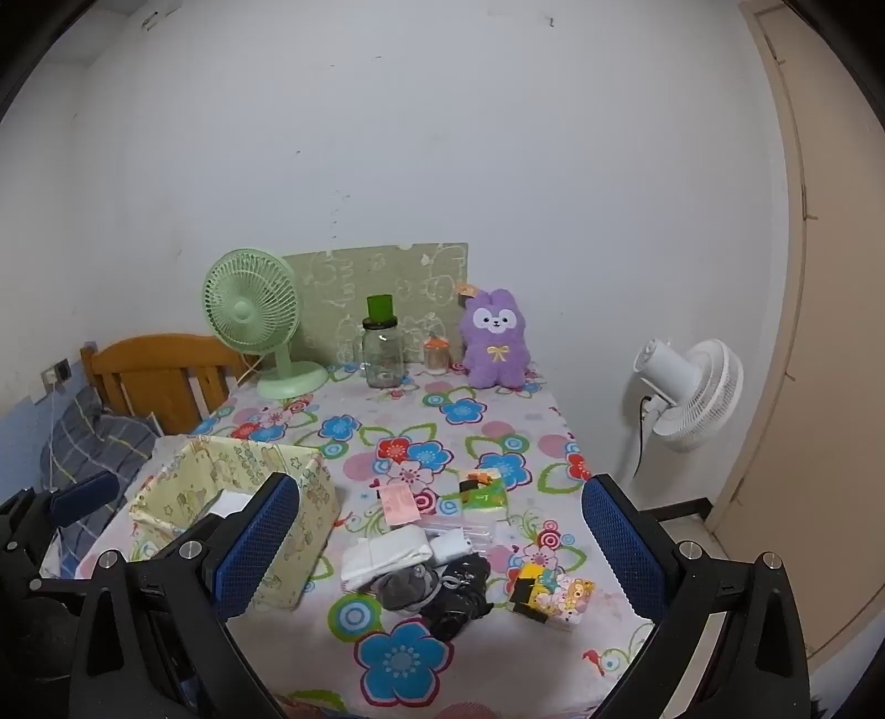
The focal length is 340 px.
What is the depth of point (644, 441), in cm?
72.4
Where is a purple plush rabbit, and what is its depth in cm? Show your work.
Pixel: (493, 326)
Opposite edges: (466, 343), (523, 336)
Size in the image = √((523 − 466)² + (343 − 336)²) = 57 px
Actual size ≈ 12.0 cm
Distance = focal length × actual size ÷ size in the image = 340 × 12.0 ÷ 57 = 71.6 cm
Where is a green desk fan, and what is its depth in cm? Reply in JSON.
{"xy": [250, 298], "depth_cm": 53.5}
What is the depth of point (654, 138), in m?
0.563
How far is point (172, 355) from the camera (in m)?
0.793
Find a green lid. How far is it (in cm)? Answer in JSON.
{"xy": [379, 303], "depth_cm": 64.3}
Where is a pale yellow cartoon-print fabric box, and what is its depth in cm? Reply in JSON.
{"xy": [210, 465], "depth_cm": 37.2}
